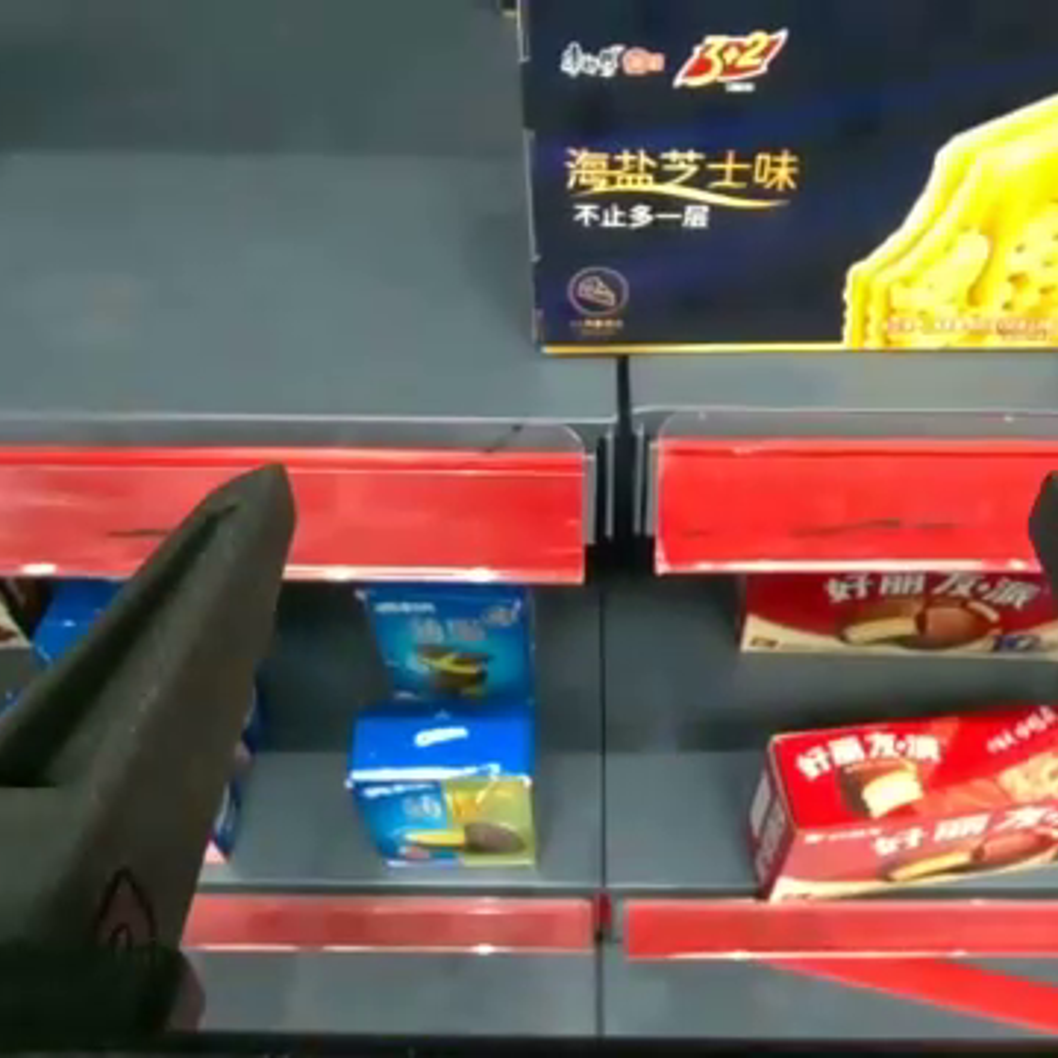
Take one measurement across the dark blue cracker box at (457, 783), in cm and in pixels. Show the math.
Physical size ~ 9.8 cm
Edge pixels: (348, 787), (530, 782)
Apparent size = sqrt((530 - 348)**2 + (787 - 782)**2) = 182 px
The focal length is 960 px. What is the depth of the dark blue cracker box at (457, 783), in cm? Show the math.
Depth = focal length * physical size / apparent size = 960 * 9.8 / 182 = 51.7 cm
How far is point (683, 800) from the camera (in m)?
0.630
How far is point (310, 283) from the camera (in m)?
0.307
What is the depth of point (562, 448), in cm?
26.6
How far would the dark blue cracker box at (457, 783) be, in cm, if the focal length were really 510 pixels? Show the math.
Depth = focal length * physical size / apparent size = 510 * 9.8 / 182 = 27.5 cm
